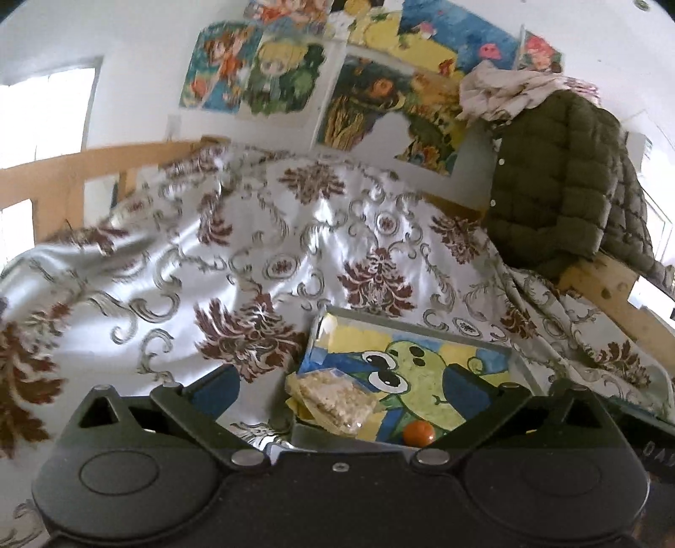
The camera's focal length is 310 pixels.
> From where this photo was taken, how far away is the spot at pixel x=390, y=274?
25.6 in
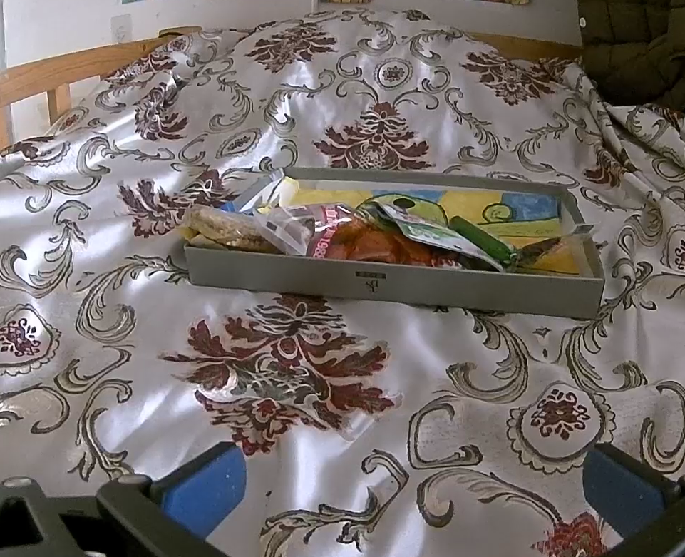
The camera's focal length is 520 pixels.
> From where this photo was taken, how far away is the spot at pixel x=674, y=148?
23.7 in
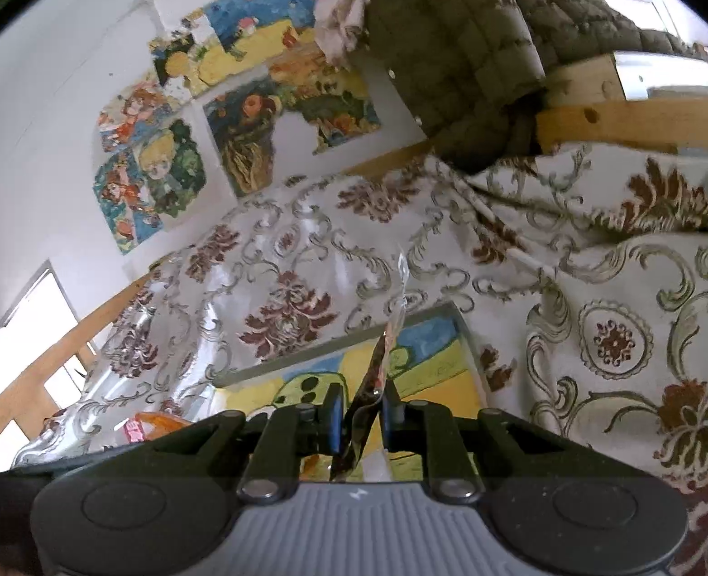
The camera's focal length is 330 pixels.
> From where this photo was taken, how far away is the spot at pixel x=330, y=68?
36.8 in
